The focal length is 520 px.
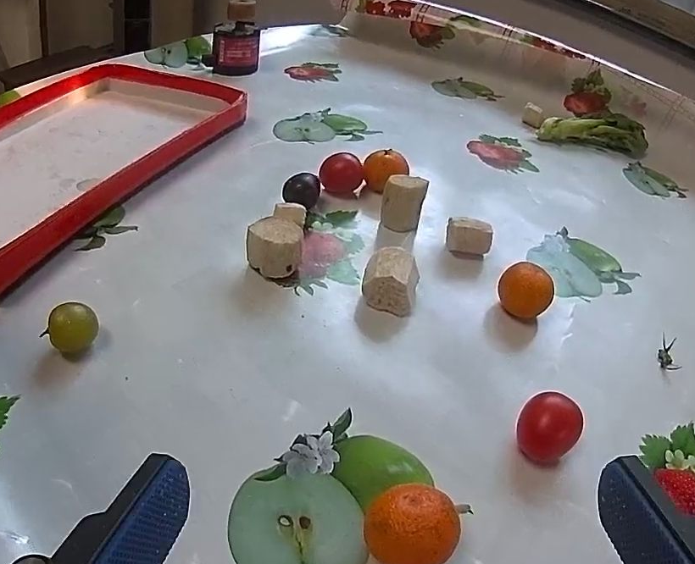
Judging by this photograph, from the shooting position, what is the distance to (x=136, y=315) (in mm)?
272

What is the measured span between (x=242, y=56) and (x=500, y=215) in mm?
371

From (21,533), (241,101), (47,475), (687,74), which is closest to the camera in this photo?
(21,533)

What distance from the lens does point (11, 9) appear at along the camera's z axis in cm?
162.9

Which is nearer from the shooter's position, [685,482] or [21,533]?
[21,533]

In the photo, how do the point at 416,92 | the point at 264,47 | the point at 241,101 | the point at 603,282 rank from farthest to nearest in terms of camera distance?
the point at 264,47, the point at 416,92, the point at 241,101, the point at 603,282

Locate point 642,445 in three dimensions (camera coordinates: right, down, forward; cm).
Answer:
(15.7, 8.6, 23.7)

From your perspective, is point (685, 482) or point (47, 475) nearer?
point (47, 475)

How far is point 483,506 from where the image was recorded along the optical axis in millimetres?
207

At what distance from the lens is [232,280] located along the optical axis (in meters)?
0.302

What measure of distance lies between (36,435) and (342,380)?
0.155m

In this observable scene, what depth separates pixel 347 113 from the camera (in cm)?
51.8

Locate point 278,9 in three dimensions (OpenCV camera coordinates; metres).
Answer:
(-0.291, -1.085, 1.869)

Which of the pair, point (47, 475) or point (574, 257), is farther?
point (574, 257)

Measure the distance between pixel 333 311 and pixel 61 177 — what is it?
0.255m

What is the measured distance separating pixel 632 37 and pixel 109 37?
2109 millimetres

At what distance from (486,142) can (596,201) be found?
12.8 cm

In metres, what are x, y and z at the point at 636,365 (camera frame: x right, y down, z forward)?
(0.178, 0.050, 0.285)

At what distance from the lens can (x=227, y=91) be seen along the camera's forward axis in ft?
1.550

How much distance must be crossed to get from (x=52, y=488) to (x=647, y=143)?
2.214ft

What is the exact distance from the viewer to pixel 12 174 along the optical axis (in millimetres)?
364

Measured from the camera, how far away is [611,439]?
0.785ft

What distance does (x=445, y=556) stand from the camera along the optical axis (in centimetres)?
16.9
